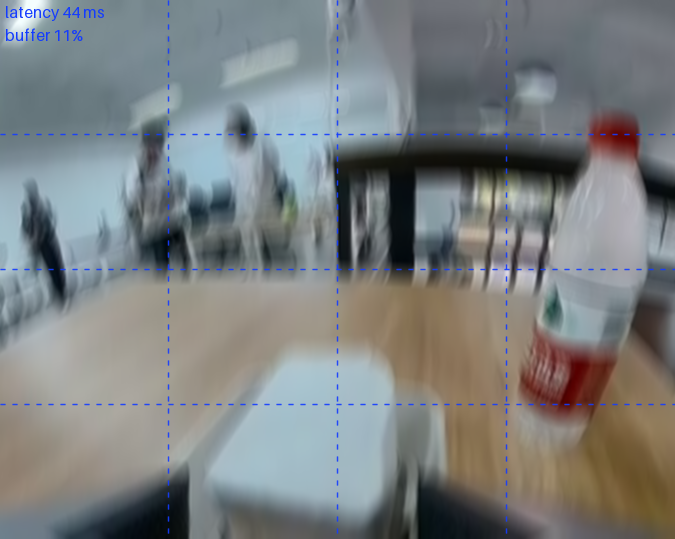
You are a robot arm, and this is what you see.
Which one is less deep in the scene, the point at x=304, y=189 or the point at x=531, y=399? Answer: the point at x=531, y=399
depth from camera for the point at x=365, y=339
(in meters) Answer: 0.35 meters
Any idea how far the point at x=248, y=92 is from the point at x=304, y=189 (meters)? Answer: 2.13 meters
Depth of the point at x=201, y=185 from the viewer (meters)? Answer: 5.73 meters
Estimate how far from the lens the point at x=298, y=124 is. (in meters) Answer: 5.08 meters
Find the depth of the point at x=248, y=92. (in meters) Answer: 5.06 meters
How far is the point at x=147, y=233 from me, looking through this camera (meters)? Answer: 2.30 meters
